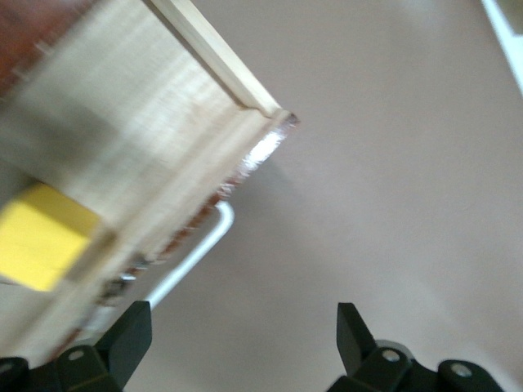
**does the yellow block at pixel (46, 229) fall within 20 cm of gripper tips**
Yes.

